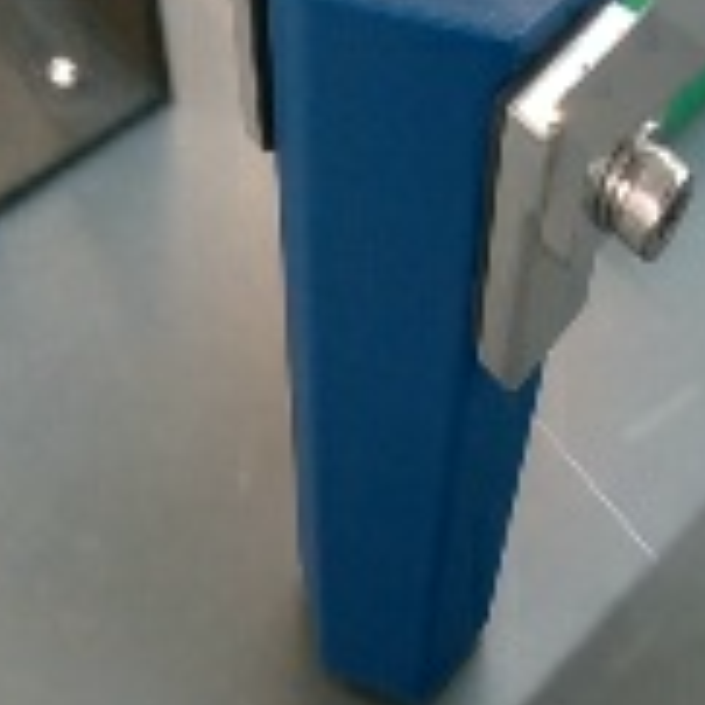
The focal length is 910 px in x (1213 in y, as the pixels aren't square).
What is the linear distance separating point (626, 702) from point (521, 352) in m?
0.095

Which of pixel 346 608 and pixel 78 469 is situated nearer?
pixel 346 608

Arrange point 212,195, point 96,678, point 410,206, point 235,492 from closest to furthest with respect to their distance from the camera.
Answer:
1. point 410,206
2. point 96,678
3. point 235,492
4. point 212,195

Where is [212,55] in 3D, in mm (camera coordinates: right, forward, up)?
(-53, 349, 85)

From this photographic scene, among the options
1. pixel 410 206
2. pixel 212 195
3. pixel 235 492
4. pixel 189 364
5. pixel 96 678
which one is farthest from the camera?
pixel 212 195

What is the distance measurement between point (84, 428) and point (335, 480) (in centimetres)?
12.4

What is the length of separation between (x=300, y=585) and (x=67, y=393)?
0.086 m

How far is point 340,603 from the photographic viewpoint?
19.7 cm

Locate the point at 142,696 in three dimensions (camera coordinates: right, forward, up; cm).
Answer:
(-5.3, 22.9, -6.5)

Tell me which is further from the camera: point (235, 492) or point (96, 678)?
point (235, 492)

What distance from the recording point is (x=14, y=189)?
12.13 inches

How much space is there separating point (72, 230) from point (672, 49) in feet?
0.798

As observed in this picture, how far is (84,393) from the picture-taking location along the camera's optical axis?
0.898ft

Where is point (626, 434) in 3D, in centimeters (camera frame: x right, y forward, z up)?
(8.1, 26.6, -1.8)

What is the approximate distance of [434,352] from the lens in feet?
0.466

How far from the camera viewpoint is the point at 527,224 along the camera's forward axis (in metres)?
0.115

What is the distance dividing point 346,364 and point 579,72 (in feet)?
0.190

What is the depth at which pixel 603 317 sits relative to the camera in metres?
0.287

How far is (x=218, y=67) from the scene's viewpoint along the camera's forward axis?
34.6 centimetres

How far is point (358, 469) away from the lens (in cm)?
16.5

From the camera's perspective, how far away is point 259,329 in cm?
28.5

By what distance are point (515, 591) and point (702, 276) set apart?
0.362 ft

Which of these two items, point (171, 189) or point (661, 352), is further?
point (171, 189)
